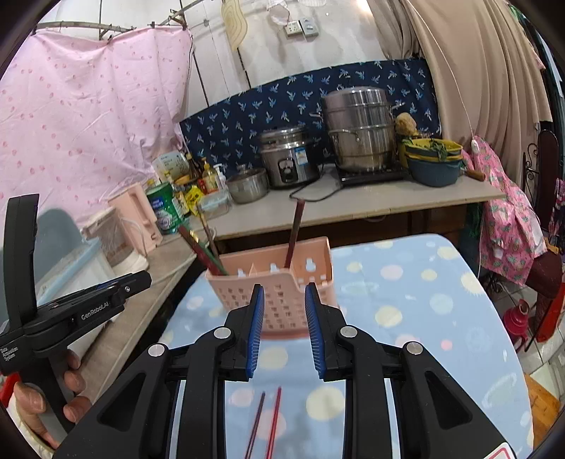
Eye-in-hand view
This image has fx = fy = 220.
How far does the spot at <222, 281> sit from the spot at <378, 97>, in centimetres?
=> 76.1
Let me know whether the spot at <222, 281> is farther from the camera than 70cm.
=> no
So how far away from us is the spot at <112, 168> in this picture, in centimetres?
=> 65.7
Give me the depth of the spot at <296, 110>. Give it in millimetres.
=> 985
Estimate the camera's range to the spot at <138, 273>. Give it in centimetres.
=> 17.7
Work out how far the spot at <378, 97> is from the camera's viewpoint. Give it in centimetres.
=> 60.7
